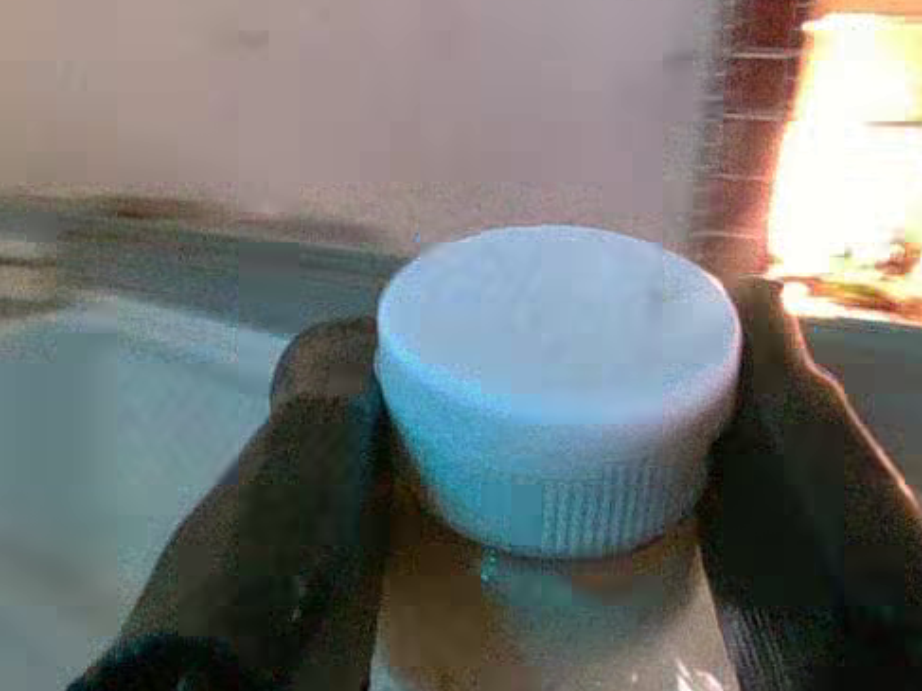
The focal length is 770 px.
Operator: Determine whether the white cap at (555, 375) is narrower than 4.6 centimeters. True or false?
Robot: true
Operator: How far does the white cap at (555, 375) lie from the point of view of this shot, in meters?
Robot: The white cap at (555, 375) sits about 0.068 meters away.
